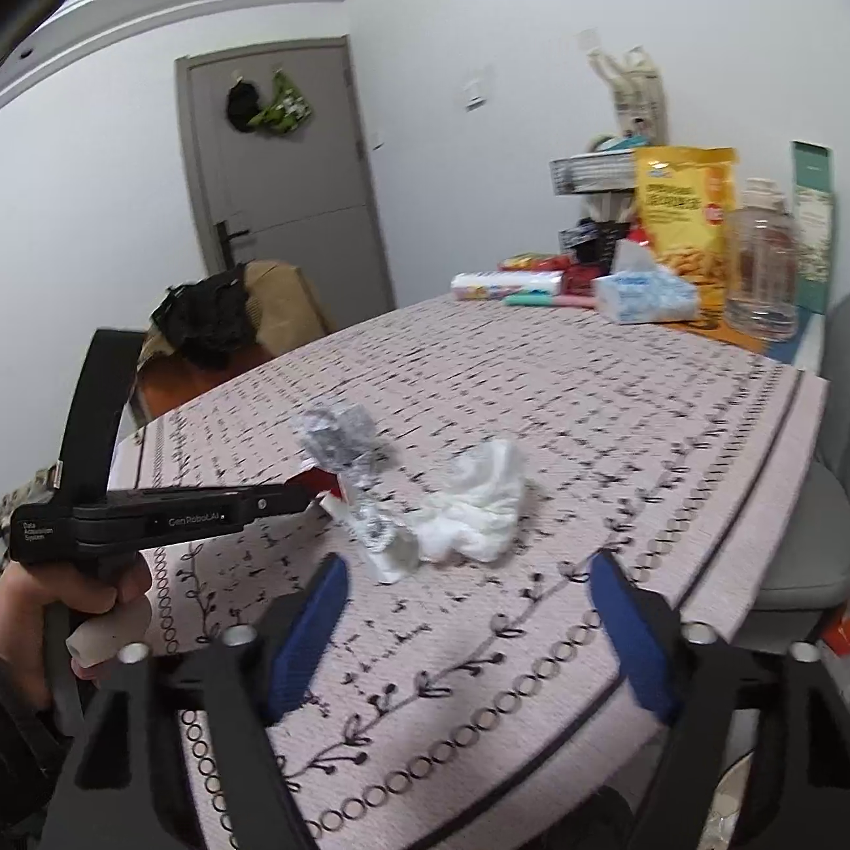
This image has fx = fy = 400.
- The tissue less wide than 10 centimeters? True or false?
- true
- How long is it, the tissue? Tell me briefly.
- The real-world length of the tissue comes to approximately 7.7 centimeters.
